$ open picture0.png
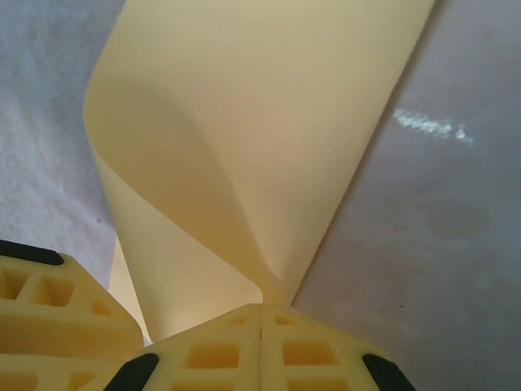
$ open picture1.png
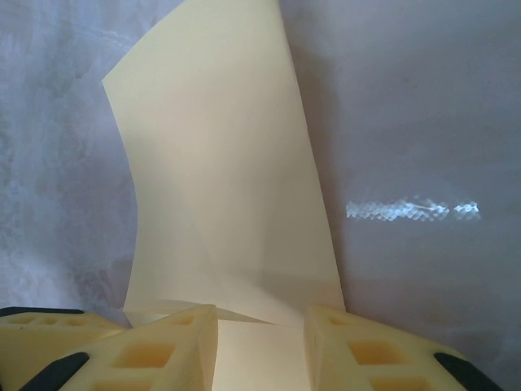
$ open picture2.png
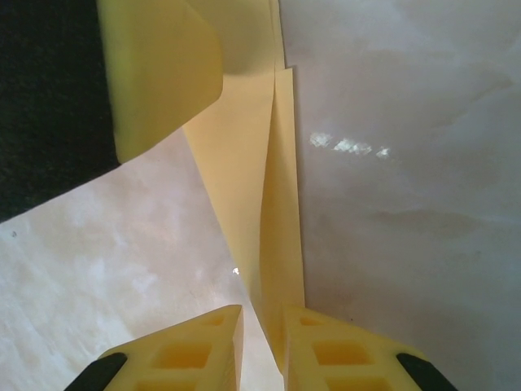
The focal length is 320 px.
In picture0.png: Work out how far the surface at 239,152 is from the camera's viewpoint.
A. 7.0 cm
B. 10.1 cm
B
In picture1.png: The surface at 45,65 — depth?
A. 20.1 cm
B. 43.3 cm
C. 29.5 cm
A
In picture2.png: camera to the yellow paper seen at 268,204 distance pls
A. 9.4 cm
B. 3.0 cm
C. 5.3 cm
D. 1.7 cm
A
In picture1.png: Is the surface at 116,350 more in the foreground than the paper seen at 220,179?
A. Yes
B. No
A
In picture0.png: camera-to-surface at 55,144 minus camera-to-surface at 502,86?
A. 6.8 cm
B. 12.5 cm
B
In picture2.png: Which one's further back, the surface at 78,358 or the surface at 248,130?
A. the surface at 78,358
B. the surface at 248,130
A
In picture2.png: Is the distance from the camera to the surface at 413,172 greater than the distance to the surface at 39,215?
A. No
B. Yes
A
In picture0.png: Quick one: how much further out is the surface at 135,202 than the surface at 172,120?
2.4 cm
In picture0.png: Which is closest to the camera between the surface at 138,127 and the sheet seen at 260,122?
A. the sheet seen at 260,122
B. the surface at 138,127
A
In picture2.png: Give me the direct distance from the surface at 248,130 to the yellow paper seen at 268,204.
2.3 cm
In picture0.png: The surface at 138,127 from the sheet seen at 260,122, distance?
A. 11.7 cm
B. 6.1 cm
B
